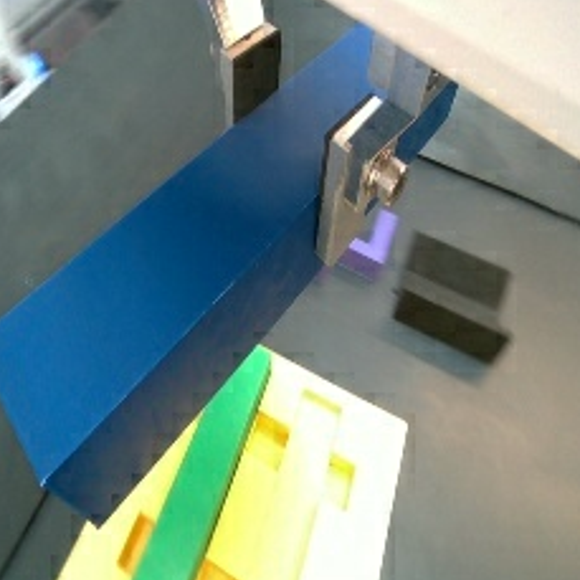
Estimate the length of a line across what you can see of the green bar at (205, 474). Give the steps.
Physical size ≈ 4.0 cm
Edge pixels: (183, 465), (230, 485)
Apparent size = √((230 - 183)² + (485 - 465)²) = 51 px
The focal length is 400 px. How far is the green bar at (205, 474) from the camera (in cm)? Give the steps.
Distance = focal length × physical size / apparent size = 400 × 4.0 / 51 = 31.4 cm
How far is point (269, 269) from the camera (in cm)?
13.8
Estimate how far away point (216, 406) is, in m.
0.344
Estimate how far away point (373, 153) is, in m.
0.120
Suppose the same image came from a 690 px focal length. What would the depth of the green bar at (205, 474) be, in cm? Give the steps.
Distance = focal length × physical size / apparent size = 690 × 4.0 / 51 = 54.1 cm
